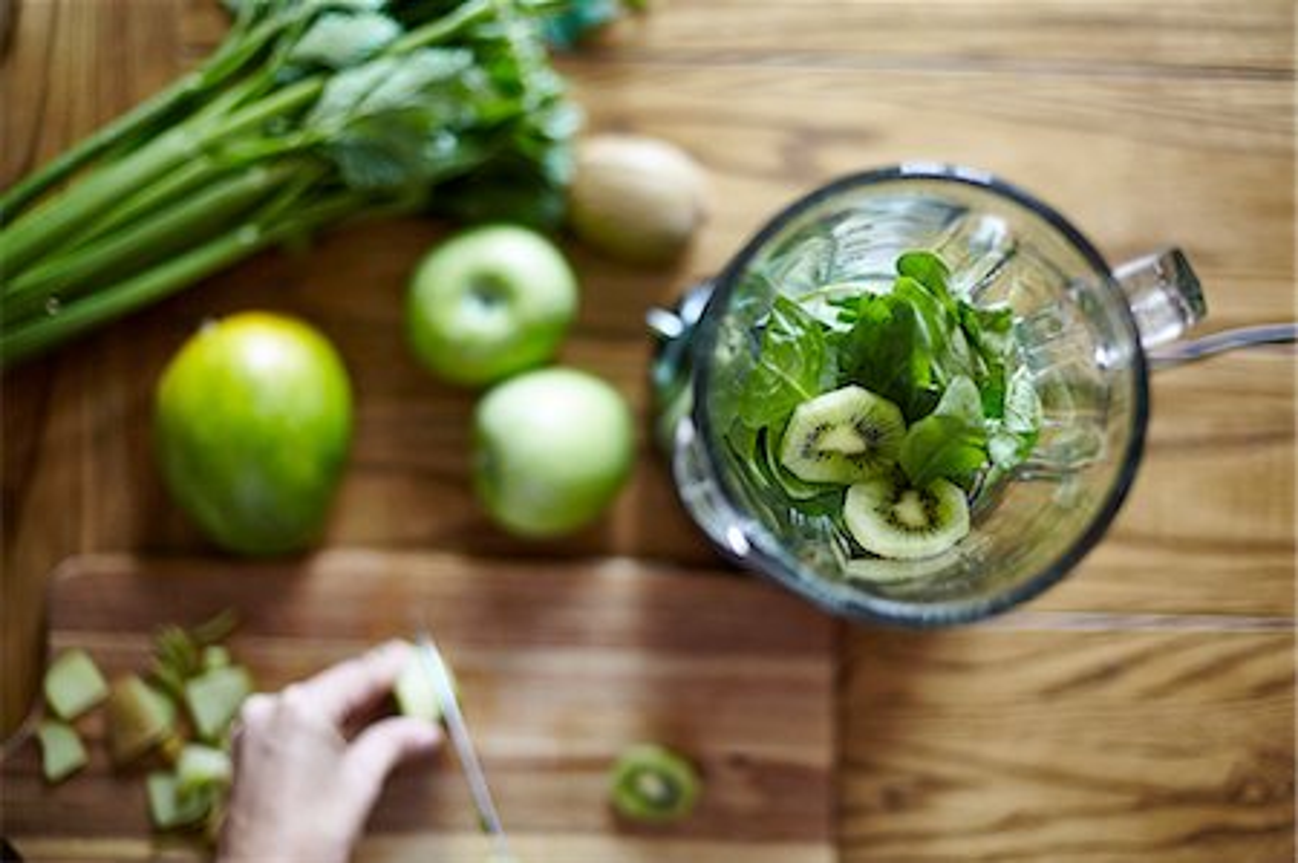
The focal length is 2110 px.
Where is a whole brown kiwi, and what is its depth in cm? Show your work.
Position in the image: (636, 197)
Edges: (578, 171), (702, 223)
Size in the image = √((702 − 578)² + (223 − 171)²) = 134 px
Physical size ≈ 6.0 cm
Distance = focal length × physical size / size in the image = 2110 × 6.0 / 134 = 94.5 cm
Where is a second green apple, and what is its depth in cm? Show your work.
Position in the image: (491, 304)
Edges: (413, 347), (563, 261)
Size in the image = √((563 − 413)² + (347 − 261)²) = 173 px
Physical size ≈ 7.6 cm
Distance = focal length × physical size / size in the image = 2110 × 7.6 / 173 = 92.7 cm
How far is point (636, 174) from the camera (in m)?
0.940
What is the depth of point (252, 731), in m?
0.917
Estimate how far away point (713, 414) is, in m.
0.788
